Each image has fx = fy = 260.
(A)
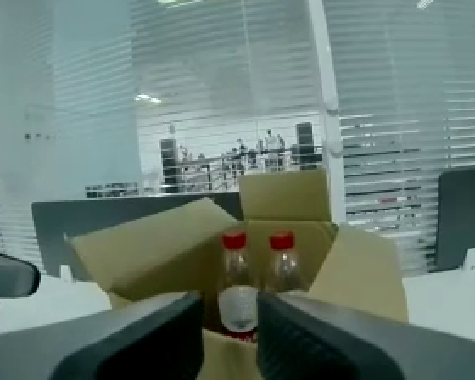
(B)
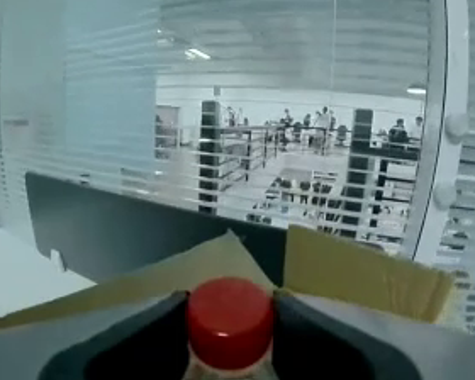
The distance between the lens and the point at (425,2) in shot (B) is 26.6 cm.
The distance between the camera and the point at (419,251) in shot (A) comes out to 55.5 cm.
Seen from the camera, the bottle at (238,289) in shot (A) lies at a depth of 35.5 cm.
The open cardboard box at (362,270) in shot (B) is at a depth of 23.5 cm.
